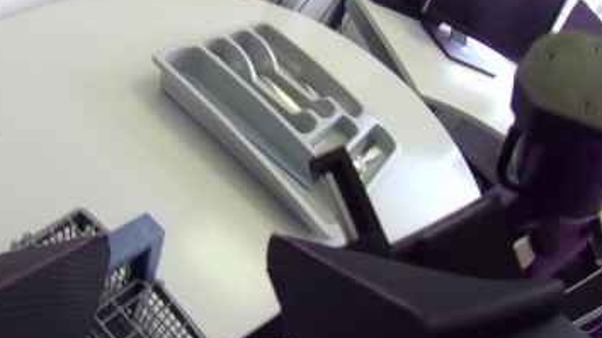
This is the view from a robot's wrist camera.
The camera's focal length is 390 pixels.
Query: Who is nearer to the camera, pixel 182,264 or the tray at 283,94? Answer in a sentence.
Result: Pretty sure it's pixel 182,264.
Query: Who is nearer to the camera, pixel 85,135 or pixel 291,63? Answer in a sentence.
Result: Pretty sure it's pixel 85,135.
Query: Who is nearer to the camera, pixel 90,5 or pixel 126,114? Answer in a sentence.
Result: Pretty sure it's pixel 126,114.
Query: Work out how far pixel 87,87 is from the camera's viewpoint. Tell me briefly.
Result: Close to 489 mm.
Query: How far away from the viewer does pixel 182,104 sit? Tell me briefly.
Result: Depth: 538 mm.
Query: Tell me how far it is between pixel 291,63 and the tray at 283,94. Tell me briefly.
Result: Approximately 87 mm.
